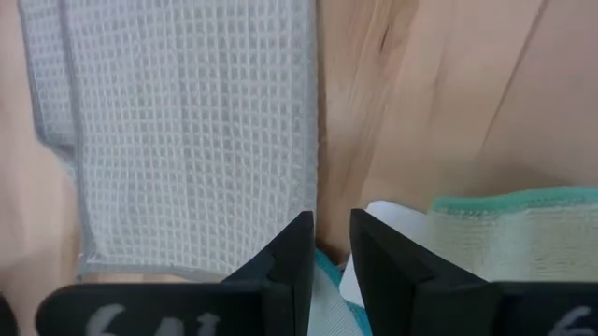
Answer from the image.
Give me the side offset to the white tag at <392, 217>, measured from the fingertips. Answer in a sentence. Lining my fingers up with the white tag at <392, 217> takes a sideways move of 1.3 in right.
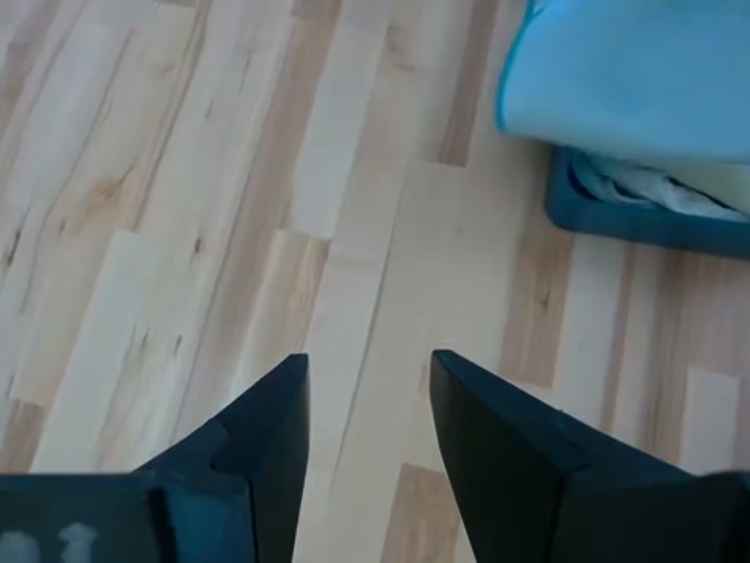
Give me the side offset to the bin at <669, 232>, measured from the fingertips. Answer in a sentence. Lining my fingers up with the bin at <669, 232> takes a sideways move of 8.8 in right.
